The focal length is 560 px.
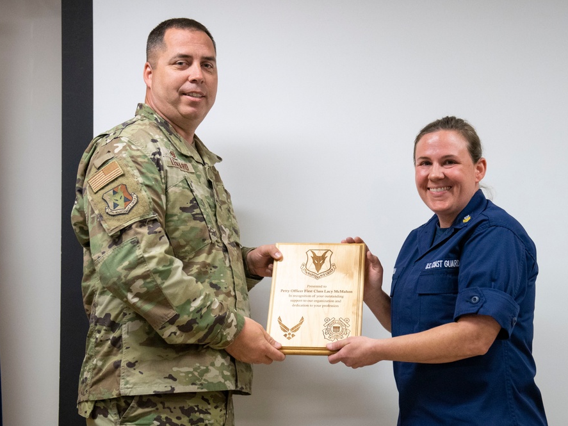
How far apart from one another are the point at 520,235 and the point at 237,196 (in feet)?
3.62

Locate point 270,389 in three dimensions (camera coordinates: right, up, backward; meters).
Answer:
(-0.05, -0.68, -2.17)

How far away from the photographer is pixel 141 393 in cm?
145

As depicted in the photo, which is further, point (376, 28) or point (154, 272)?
point (376, 28)

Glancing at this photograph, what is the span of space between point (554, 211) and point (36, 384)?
2.21 meters

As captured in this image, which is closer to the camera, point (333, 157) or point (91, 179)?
point (91, 179)

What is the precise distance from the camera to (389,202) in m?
2.23

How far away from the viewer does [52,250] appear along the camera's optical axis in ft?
7.83

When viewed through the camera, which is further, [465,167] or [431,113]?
[431,113]

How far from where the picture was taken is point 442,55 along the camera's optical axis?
2.26 meters

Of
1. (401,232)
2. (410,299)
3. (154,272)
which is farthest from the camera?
(401,232)

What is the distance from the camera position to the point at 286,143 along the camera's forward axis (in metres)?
2.25

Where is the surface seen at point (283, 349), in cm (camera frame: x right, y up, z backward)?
(0, -40, -165)

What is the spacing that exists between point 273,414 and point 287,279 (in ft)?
2.23

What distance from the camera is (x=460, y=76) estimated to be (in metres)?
2.25

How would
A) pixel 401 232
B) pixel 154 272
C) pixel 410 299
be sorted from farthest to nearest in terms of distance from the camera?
pixel 401 232, pixel 410 299, pixel 154 272

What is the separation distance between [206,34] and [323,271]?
0.84m

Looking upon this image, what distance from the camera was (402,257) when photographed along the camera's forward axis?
1923 mm

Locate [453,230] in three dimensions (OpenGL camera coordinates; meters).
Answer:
(0.50, -0.05, -1.66)

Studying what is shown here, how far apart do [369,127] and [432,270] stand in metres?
0.81

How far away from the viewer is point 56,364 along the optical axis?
2.36 m

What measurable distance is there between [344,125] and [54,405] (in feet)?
5.43

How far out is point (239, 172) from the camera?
2.25 m
